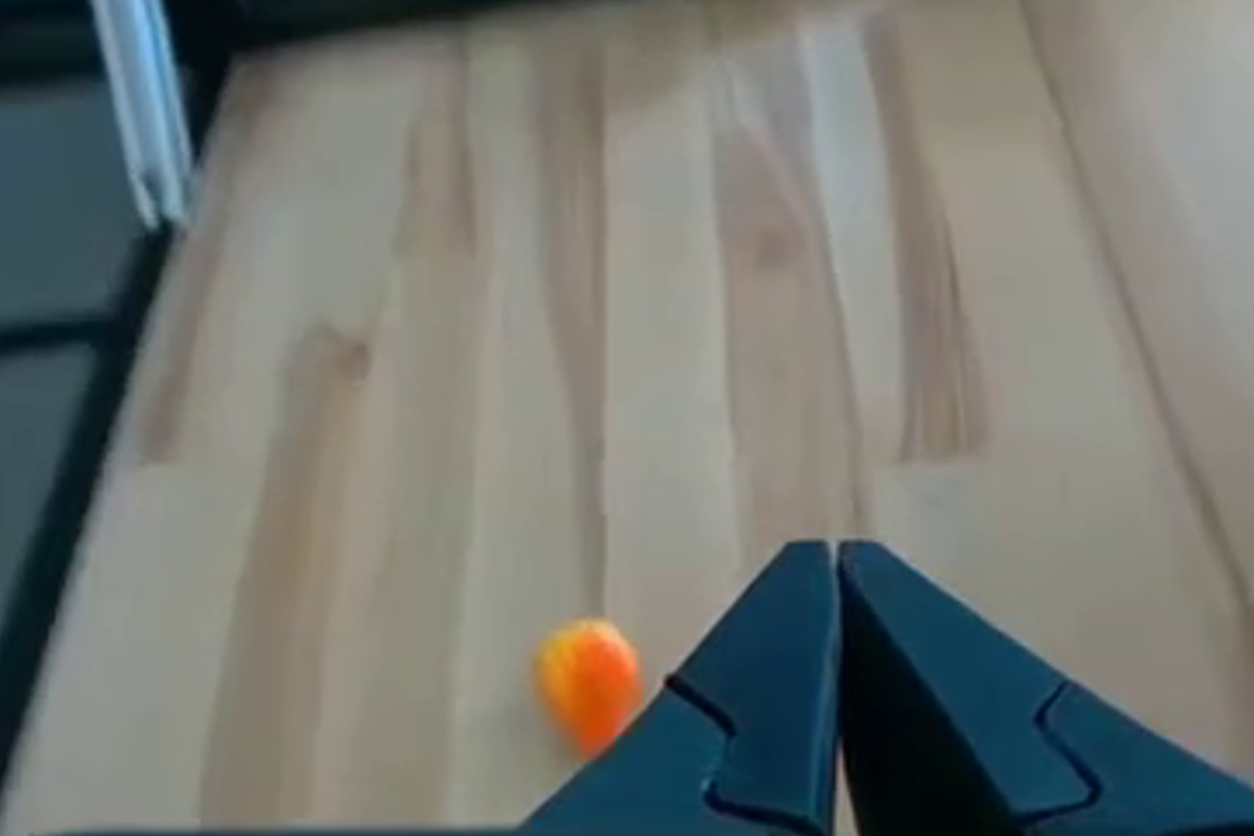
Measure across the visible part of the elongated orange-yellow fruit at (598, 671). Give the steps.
Actual size ≈ 2.8 cm
Endpoints: (553, 717), (626, 644)
Size in the image = sqrt((626 - 553)^2 + (717 - 644)^2) = 103 px
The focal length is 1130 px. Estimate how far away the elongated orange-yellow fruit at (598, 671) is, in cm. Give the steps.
Distance from the camera = focal length * actual size / size in the image = 1130 * 2.8 / 103 = 30.7 cm
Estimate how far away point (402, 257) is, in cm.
45.8
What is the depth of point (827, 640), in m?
0.083
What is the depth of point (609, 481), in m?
0.379
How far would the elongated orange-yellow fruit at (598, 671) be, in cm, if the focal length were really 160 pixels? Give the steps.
Distance from the camera = focal length * actual size / size in the image = 160 * 2.8 / 103 = 4.3 cm
